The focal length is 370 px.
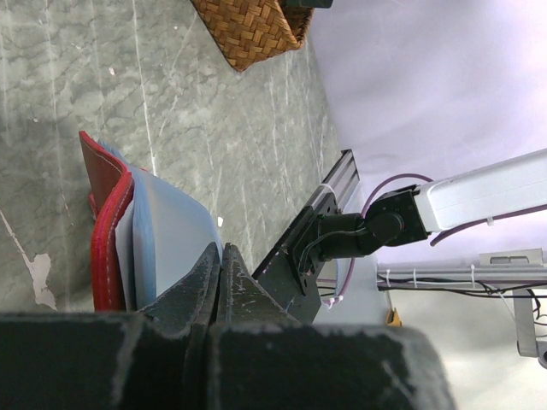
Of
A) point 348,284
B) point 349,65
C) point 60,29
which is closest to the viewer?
point 60,29

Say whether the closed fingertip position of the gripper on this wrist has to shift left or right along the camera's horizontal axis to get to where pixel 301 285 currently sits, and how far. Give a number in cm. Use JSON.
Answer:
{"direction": "right", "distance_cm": 5.4}

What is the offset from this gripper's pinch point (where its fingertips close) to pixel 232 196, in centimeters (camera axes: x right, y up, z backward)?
(-2.3, 2.7, -22.6)

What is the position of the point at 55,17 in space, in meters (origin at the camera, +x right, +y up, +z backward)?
(-0.139, 0.119, -0.221)

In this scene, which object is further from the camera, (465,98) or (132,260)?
(465,98)

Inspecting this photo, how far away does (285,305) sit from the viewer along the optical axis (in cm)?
44.1

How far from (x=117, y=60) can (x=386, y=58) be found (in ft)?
1.756

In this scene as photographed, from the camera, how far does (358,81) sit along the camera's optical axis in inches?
27.71

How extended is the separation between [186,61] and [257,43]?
0.080 m

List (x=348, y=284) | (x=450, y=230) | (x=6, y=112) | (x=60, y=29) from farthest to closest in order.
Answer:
(x=348, y=284)
(x=450, y=230)
(x=60, y=29)
(x=6, y=112)

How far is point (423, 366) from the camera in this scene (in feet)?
0.106

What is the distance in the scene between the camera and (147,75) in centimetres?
28.9

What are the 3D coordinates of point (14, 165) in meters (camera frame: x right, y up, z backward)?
(-0.142, 0.022, -0.189)

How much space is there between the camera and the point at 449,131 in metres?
0.687

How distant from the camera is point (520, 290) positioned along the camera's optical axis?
74.6 centimetres

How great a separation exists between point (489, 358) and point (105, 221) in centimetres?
122.4

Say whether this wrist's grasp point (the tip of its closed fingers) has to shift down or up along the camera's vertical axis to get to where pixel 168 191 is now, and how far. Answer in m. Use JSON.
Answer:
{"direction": "up", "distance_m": 0.024}

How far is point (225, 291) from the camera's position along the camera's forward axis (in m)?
0.093

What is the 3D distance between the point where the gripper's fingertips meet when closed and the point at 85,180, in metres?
0.134

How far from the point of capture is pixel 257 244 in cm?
40.8

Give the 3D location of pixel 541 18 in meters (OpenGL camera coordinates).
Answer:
(0.390, 0.273, -0.575)

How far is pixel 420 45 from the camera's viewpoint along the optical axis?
2.110ft

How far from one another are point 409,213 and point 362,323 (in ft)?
1.087

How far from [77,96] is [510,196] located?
43.8cm

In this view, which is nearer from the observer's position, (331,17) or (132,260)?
(132,260)

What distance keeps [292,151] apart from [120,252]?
422 millimetres

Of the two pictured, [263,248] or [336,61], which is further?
[336,61]
